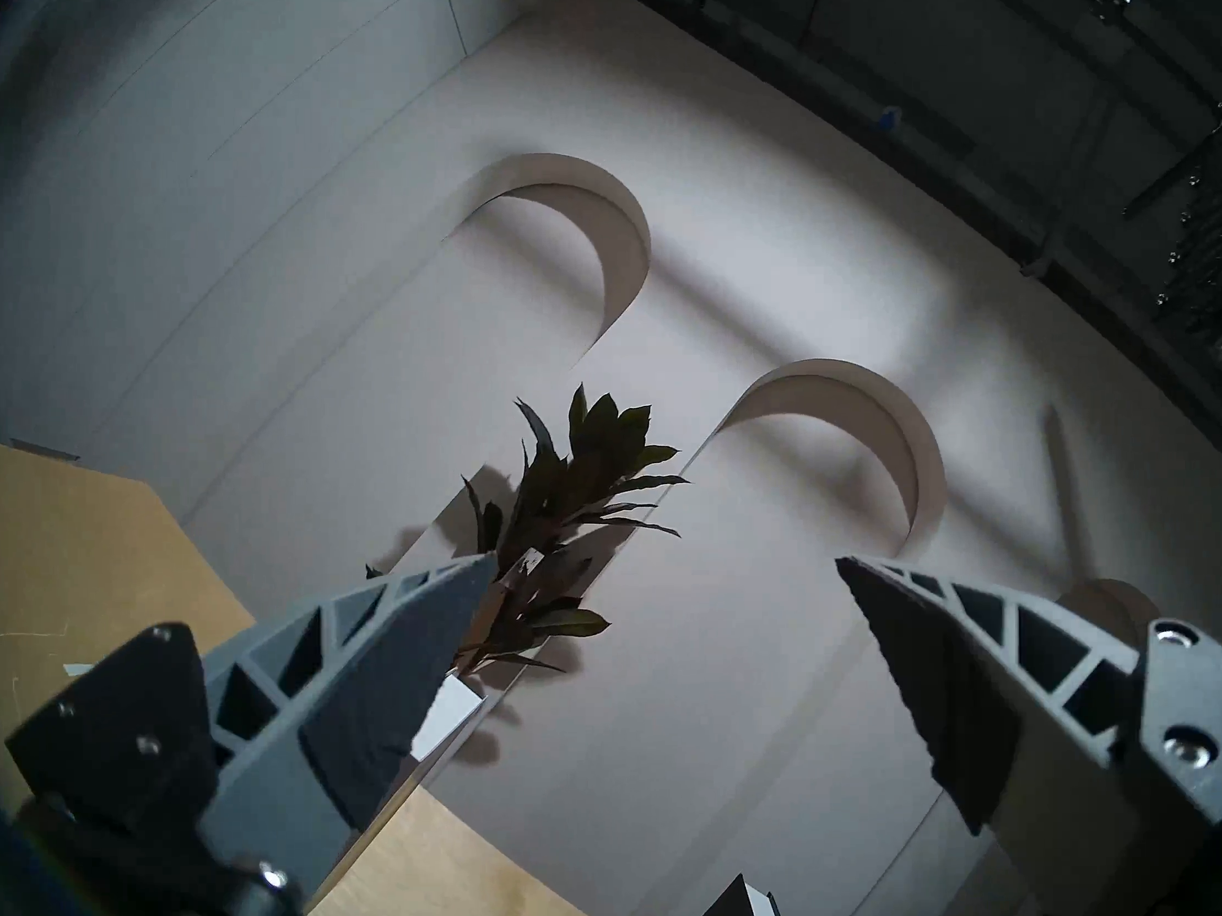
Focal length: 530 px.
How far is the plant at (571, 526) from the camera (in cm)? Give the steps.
True span: about 71.3 cm
Endpoints: (565, 635), (581, 385)
Span in pixels = sqrt((581 - 565)^2 + (635 - 385)^2) = 251 px
Depth = focal length * true span / span in pixels = 530 * 71.3 / 251 = 150.6 cm
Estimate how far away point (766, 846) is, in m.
1.433
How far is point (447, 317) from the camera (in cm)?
194.6
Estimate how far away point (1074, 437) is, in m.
1.859
